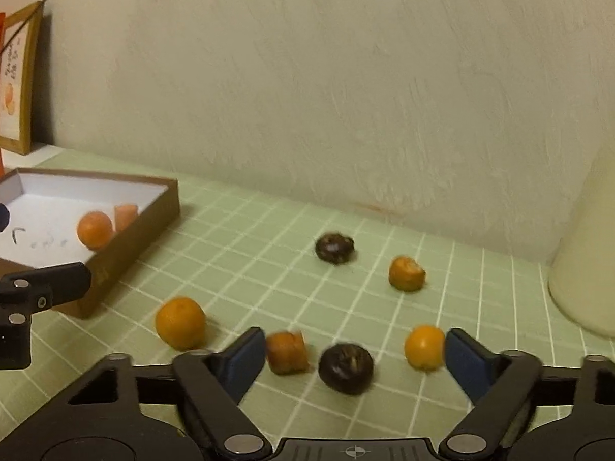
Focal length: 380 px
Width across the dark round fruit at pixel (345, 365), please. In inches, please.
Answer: 1.5in
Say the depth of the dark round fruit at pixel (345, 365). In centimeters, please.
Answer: 25.0cm
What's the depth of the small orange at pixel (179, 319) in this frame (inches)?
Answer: 9.9in
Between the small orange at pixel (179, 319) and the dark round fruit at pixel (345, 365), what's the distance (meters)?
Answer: 0.125m
